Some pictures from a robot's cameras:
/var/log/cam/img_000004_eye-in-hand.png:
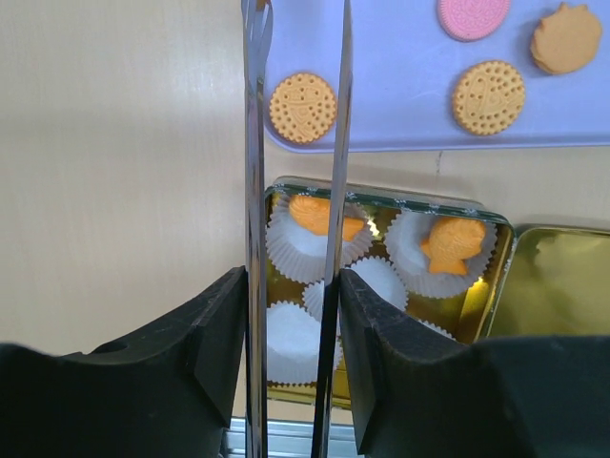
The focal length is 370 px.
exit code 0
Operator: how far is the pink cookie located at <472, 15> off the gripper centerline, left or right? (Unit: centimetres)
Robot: Something like 11.4 cm to the right.
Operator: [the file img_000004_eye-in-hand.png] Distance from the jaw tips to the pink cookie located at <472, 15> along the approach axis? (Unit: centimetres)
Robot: Something like 18.0 cm.
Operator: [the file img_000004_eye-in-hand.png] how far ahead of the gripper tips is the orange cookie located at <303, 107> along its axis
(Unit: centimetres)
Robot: The orange cookie located at <303, 107>: 15.3 cm.
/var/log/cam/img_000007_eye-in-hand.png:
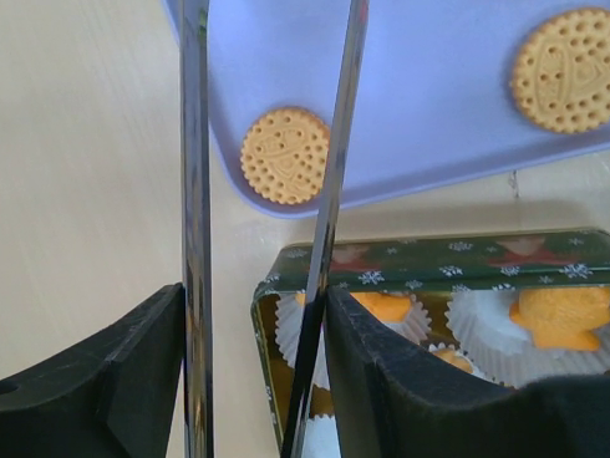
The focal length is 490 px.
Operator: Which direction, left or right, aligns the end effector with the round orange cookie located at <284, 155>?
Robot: The answer is right.
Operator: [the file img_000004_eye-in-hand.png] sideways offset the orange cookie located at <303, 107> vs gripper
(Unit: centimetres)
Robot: Around 0.4 cm to the right.
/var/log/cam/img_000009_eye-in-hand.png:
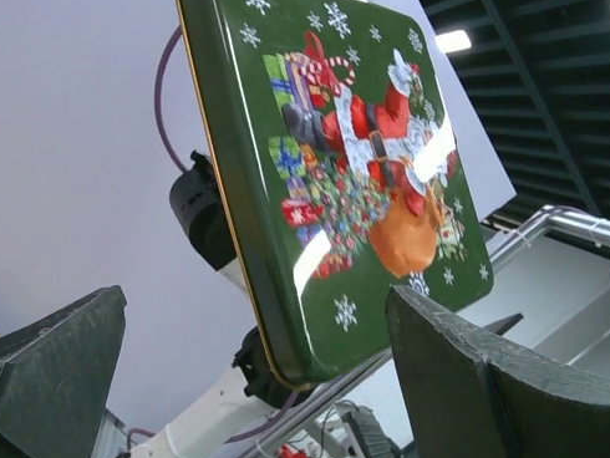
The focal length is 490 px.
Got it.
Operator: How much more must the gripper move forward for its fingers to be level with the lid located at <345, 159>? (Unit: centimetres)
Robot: 6.9 cm ahead.
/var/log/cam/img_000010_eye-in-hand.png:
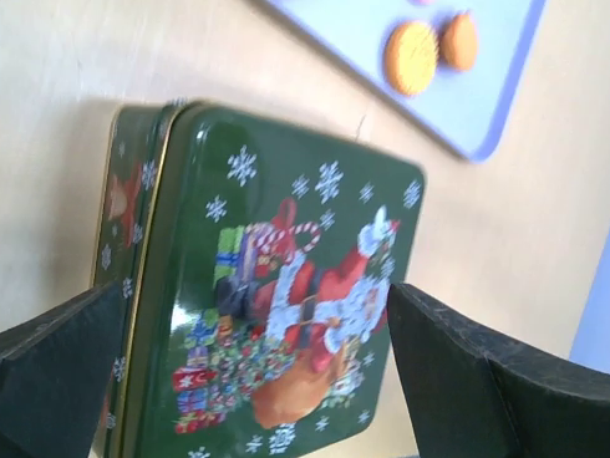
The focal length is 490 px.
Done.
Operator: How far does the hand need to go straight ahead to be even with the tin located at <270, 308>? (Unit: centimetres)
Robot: 3.3 cm or so.
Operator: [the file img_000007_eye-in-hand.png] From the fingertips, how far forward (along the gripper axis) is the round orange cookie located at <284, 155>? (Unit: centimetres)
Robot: 10.1 cm along the approach axis.
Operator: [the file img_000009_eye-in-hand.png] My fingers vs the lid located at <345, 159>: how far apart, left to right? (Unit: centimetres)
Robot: Approximately 3.5 cm to the right.
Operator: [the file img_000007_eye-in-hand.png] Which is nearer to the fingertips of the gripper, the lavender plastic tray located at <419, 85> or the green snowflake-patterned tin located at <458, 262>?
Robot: The answer is the green snowflake-patterned tin.
